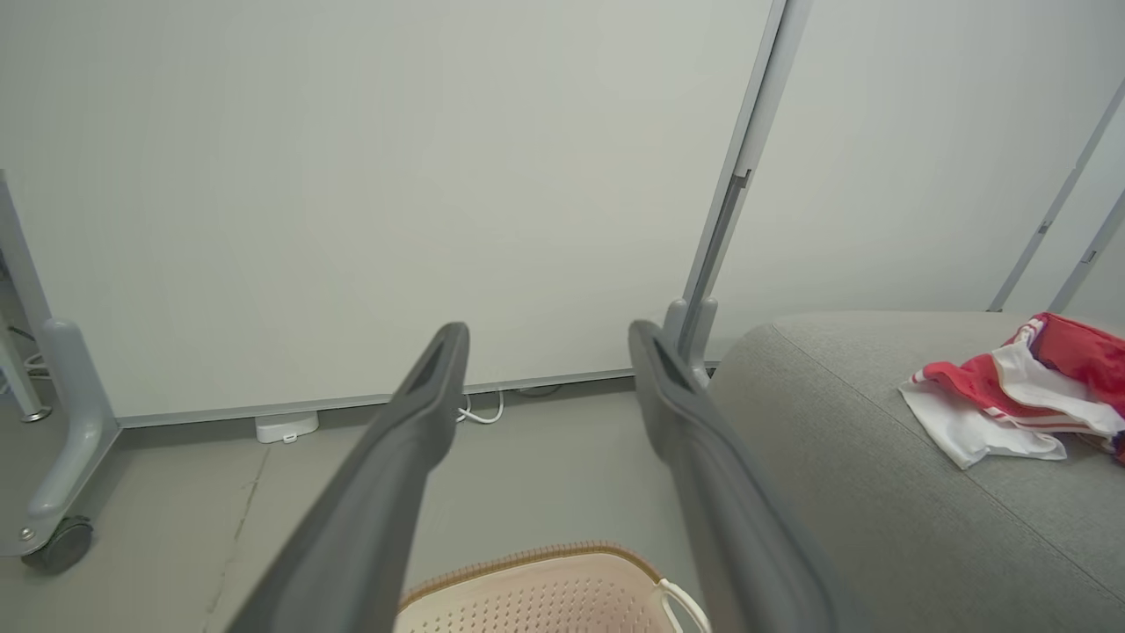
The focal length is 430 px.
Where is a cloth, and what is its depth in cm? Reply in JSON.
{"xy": [1033, 389], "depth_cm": 38.9}
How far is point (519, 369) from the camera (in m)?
0.800
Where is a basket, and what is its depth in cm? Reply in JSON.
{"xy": [584, 585], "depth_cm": 46.1}
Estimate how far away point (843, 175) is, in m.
0.839
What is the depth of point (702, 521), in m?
0.062
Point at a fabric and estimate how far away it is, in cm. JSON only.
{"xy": [970, 550], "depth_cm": 33.6}
